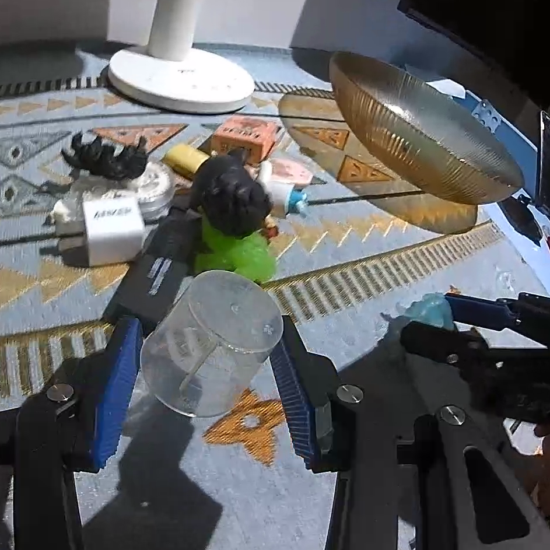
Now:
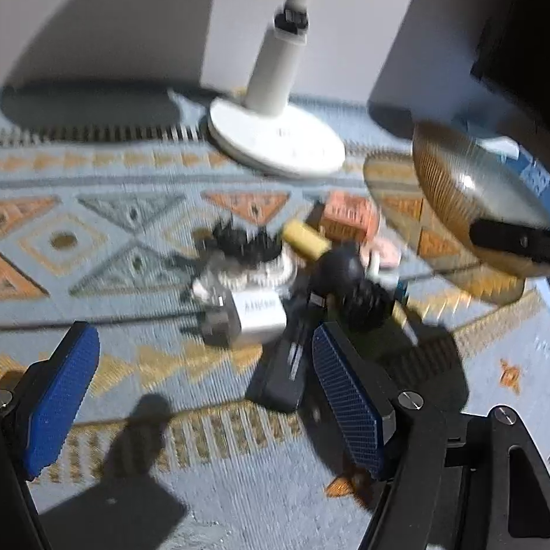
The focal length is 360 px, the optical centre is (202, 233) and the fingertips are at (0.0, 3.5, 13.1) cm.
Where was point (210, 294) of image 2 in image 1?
[73, 214]
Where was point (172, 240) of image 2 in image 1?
[48, 171]
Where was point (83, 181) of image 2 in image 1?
out of view
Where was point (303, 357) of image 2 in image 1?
[170, 272]
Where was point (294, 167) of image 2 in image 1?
[194, 101]
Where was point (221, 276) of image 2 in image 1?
[86, 195]
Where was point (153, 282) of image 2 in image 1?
[21, 208]
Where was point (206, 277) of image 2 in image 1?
[69, 197]
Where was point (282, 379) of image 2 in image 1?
[140, 294]
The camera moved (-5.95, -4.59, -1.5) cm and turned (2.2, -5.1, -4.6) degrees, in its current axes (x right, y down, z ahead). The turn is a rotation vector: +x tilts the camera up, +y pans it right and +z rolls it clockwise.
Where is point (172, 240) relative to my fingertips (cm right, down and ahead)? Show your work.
In image 1: (48, 171)
Lens distortion: too large to triangulate
Depth: about 25.1 cm
Right of the camera = (x - centre x) * depth / focal length = (172 - 202) * 25.1 / 360 = -2.1 cm
Down from the camera = (y - centre y) * depth / focal length = (240 - 233) * 25.1 / 360 = 0.5 cm
Offset = (right, down, depth) - fingertips = (-2.1, 0.5, 25.1) - (0.0, 3.5, 13.1) = (-2.1, -3.0, 12.0) cm
If I closed now, would that point be between the fingertips? no
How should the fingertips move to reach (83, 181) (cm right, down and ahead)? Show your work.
In image 1: out of view, so can't triangulate
Depth: about 27.5 cm
Right of the camera: about -9.5 cm
Down from the camera: about -4.2 cm
Offset = (right, down, depth) - fingertips = (-9.5, -4.2, 27.5) - (0.0, 3.5, 13.1) = (-9.5, -7.7, 14.4) cm
If I closed now, would that point be between the fingertips? no
